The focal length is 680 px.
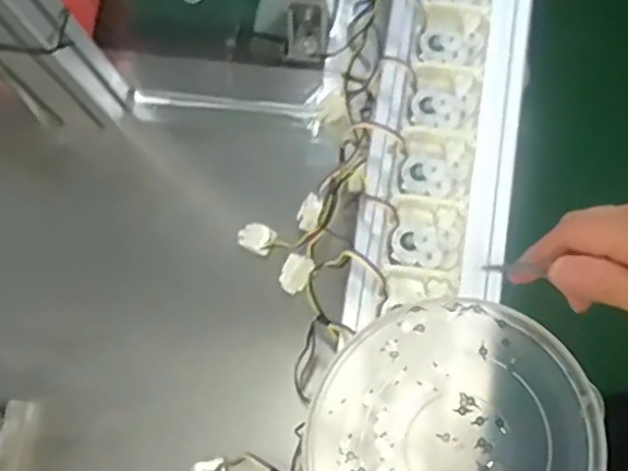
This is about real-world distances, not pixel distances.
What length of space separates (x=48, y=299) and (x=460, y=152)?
727mm

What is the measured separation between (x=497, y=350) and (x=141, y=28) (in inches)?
21.04

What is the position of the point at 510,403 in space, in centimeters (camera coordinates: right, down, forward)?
(10.8, 9.2, 35.3)

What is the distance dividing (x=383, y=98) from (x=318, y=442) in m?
0.277

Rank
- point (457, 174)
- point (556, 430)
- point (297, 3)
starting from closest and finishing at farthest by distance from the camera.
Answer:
point (556, 430)
point (457, 174)
point (297, 3)

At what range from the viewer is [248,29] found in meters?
0.710

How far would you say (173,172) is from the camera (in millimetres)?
830

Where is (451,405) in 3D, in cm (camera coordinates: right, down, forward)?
(7.4, 9.1, 35.1)

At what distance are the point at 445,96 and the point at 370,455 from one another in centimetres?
26.5

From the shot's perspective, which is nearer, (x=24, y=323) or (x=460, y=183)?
(x=460, y=183)

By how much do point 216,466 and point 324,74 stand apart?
37.0cm

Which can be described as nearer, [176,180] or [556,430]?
[556,430]

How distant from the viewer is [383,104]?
1.726 feet

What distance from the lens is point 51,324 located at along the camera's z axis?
1.012 metres

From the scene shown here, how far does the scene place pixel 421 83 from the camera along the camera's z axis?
19.61 inches

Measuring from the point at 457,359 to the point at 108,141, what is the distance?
0.489 meters

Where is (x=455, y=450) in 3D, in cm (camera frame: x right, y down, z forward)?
(7.4, 11.3, 34.3)

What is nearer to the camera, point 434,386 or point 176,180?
point 434,386

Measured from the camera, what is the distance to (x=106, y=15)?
75.8cm

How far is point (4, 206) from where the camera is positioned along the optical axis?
1024 millimetres

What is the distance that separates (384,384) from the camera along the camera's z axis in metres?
0.358

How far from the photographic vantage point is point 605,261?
1.024 feet

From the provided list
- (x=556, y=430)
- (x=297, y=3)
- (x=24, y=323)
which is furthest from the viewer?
(x=24, y=323)
